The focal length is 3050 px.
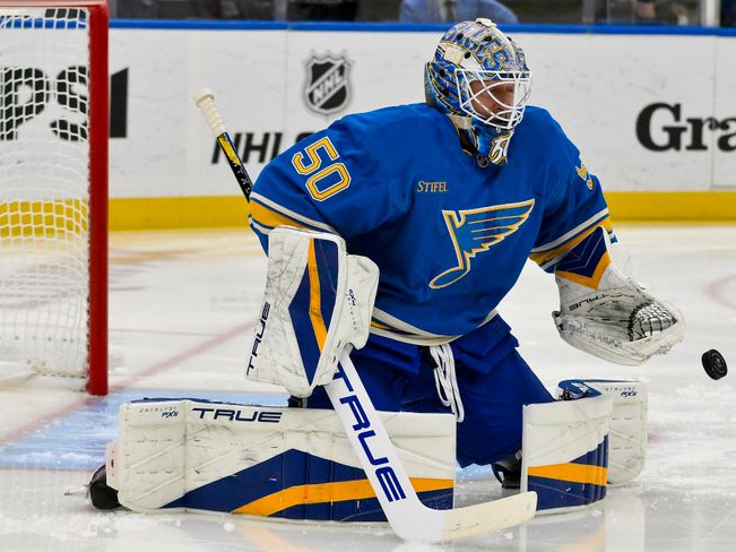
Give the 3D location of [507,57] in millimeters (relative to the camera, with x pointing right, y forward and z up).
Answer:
(236, 5191, 372)

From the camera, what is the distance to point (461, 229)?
517 cm

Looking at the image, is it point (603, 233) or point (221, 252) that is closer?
point (603, 233)

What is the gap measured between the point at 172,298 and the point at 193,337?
4.61 feet

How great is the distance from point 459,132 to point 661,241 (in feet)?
27.5

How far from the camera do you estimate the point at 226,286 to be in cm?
1069

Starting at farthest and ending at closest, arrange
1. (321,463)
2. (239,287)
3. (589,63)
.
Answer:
(589,63)
(239,287)
(321,463)

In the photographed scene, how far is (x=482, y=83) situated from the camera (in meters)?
5.16

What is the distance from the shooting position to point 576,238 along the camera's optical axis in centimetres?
568

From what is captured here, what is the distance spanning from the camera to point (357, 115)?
5.17 metres

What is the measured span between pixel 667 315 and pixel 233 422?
0.93 m

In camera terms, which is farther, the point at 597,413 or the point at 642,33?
the point at 642,33

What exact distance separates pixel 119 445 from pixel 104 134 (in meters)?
2.31

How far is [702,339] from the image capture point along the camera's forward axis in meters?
8.96

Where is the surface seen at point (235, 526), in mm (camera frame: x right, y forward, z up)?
(-218, 5029, -412)

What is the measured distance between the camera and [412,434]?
496cm

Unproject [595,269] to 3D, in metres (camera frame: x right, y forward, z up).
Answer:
(0.43, 5.72, 0.01)

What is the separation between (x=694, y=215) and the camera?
50.1 feet

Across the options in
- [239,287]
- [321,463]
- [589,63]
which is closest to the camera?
[321,463]

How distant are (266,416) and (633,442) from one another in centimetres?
88

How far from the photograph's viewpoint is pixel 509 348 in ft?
18.3

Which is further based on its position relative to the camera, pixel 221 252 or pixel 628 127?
pixel 628 127

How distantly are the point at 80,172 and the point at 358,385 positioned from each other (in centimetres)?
669
